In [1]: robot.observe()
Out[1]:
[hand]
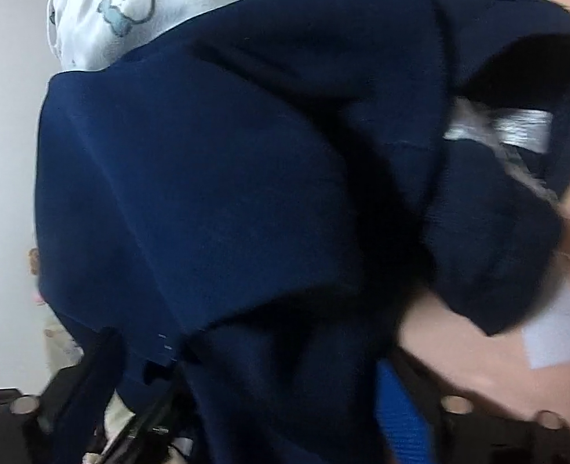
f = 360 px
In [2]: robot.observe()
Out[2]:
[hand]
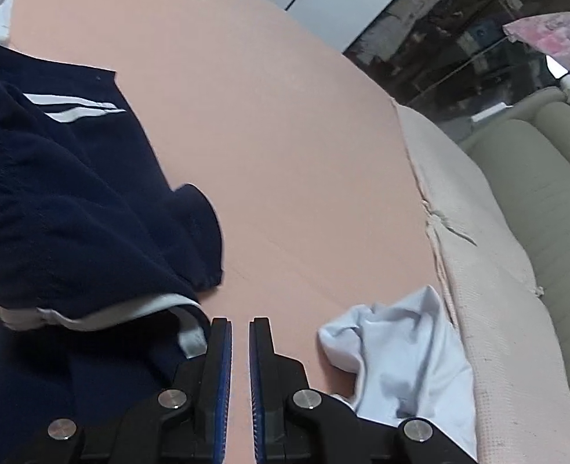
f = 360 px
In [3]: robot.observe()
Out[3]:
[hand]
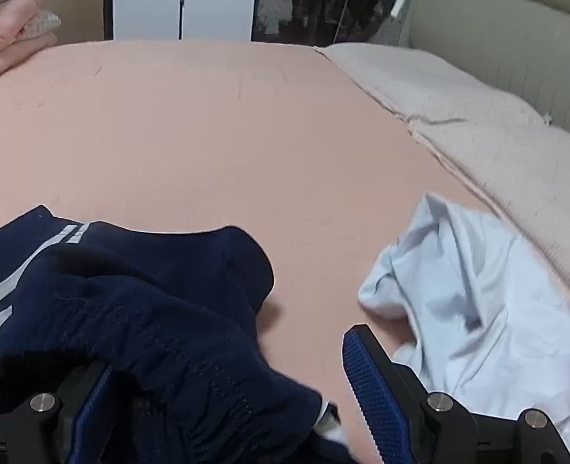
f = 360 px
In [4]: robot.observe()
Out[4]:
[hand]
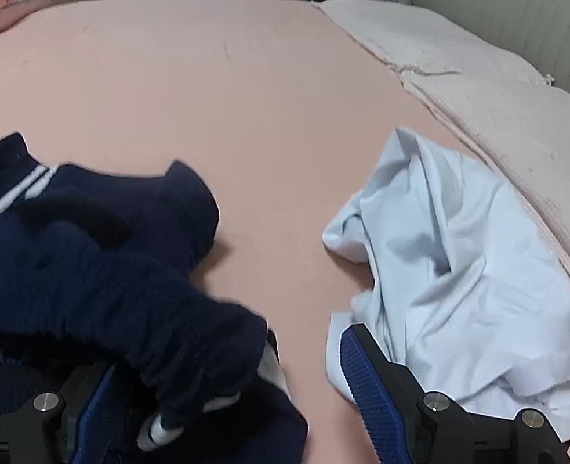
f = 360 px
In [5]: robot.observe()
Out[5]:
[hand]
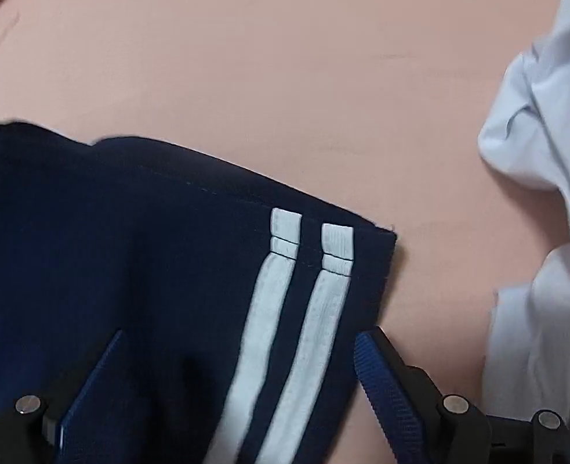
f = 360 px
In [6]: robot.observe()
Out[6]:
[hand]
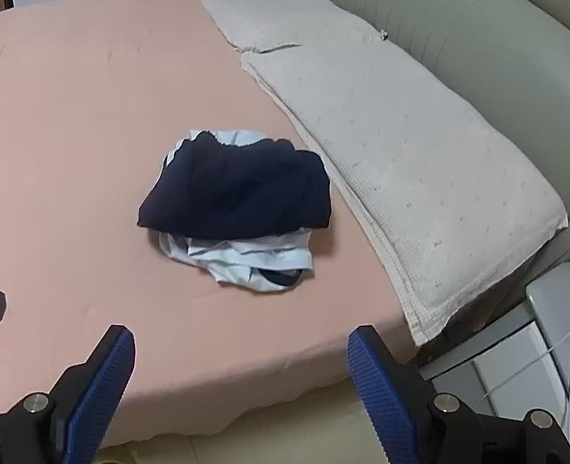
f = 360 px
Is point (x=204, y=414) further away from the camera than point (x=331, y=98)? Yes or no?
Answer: No.
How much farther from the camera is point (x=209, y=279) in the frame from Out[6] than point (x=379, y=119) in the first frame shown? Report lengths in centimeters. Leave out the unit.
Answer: 33.0
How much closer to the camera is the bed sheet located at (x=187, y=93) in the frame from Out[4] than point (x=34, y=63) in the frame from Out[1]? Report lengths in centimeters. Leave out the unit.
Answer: 64.1
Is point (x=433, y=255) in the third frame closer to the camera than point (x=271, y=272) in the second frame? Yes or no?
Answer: Yes.
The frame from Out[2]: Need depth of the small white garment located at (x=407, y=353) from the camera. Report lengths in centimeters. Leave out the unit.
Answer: 22.2
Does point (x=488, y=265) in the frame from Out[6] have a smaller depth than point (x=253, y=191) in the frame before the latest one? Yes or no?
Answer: No.
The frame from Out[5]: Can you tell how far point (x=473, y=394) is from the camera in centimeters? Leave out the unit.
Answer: 11.4
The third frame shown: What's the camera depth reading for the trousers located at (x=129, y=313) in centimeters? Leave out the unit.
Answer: 10.5
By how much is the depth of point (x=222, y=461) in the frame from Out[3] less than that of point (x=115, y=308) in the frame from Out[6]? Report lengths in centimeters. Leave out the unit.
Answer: 26.7
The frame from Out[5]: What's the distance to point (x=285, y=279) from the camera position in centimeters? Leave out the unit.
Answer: 14.0
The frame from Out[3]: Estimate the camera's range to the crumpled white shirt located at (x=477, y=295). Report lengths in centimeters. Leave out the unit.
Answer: 18.6
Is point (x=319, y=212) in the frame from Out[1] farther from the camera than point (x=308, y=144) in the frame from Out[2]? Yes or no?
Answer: No.
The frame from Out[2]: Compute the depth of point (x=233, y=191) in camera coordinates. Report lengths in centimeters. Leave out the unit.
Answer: 30.6
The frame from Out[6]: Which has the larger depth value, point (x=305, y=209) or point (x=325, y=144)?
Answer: point (x=325, y=144)
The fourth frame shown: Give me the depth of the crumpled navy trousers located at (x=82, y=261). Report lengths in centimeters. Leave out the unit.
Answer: 11.1
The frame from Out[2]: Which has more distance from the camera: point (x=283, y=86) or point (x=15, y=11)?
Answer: point (x=283, y=86)
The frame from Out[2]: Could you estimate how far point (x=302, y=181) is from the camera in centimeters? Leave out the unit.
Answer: 39.5
